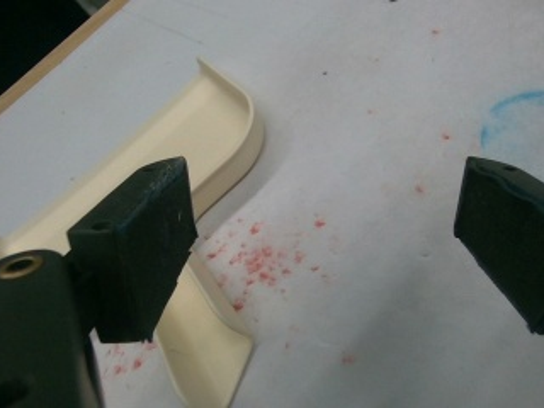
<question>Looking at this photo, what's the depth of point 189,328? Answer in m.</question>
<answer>0.164</answer>
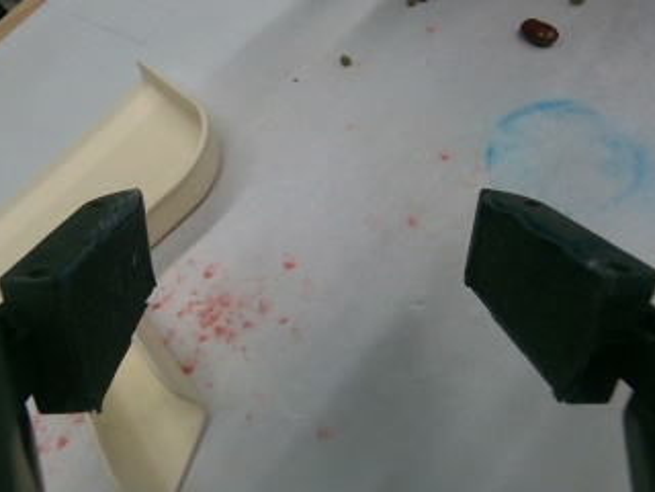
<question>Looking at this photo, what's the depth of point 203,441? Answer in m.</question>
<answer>0.137</answer>
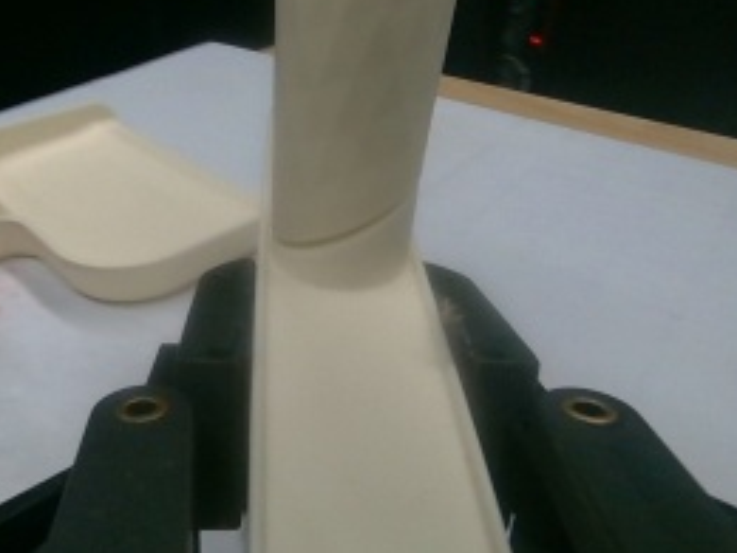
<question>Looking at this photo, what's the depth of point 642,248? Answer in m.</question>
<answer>0.282</answer>
